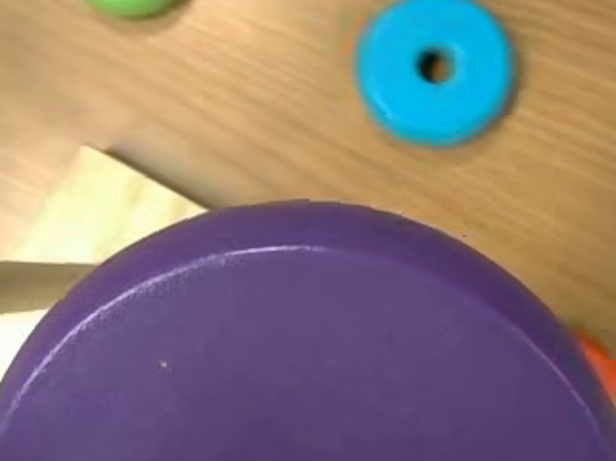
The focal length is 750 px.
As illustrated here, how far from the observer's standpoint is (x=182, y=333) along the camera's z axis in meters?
0.079

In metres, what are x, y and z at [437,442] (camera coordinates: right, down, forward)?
(0.014, 0.023, 0.080)

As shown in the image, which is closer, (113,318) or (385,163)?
(113,318)

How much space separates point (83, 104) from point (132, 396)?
0.874 ft

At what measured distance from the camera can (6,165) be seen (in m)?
0.324

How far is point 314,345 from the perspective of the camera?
7.8cm

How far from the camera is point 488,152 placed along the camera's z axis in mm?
312

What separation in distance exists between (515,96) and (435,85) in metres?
0.040

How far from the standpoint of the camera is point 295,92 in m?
0.318

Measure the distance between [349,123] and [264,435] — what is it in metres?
0.246

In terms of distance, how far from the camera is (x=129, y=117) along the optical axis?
322 mm

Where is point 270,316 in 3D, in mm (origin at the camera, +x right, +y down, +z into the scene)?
(-4, 9, 78)

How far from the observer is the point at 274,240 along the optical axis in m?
0.079

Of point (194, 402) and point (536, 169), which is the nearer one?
point (194, 402)

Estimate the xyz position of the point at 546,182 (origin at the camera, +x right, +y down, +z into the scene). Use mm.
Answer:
(99, -20, 310)

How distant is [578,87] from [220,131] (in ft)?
0.499

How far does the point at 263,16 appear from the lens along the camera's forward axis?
0.320 metres

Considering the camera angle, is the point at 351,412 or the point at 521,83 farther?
the point at 521,83

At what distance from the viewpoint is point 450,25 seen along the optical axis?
0.968 ft

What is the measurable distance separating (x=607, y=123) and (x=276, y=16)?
14.7 centimetres

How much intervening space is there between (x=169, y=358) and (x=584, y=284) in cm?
26.3
